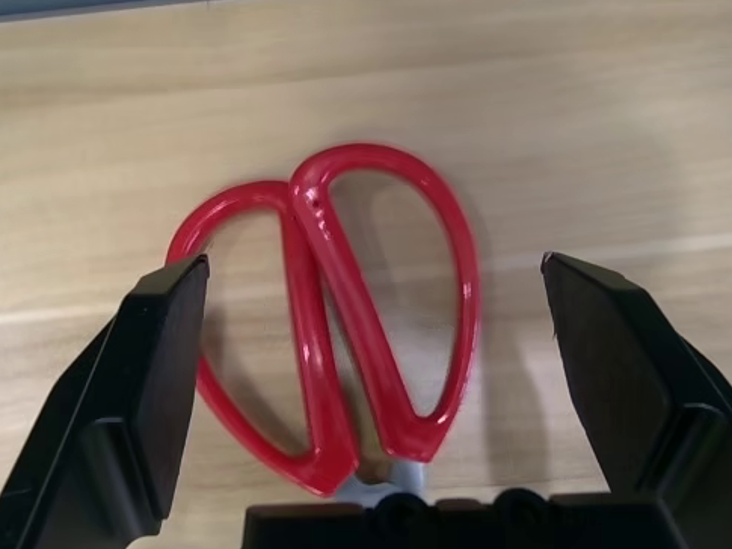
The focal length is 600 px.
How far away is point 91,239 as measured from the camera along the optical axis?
16.5 centimetres

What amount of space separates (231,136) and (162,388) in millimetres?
96

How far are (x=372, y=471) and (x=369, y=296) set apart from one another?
0.045 m

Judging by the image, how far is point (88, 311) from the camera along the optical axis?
0.535 feet

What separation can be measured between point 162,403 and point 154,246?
0.274 feet

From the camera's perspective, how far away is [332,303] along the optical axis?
157mm

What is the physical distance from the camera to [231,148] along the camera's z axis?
0.168m

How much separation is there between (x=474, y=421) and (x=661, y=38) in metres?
0.125

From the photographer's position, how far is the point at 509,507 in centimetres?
6.5

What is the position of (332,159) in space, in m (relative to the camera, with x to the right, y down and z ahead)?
(-0.009, -0.030, 0.155)

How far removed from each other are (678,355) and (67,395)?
8.8cm

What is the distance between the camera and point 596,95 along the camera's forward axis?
6.81 inches

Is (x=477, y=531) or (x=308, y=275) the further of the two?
(x=308, y=275)

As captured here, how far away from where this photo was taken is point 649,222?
16.5 cm

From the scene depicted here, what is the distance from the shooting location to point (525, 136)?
0.172 m

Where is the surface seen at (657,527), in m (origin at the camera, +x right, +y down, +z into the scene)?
(0.030, 0.026, 0.063)

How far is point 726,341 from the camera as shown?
0.520 ft

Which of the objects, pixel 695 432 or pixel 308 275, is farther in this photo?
pixel 308 275

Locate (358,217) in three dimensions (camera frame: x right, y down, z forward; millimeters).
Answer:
(-2, -16, 165)

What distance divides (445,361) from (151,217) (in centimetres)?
9.0
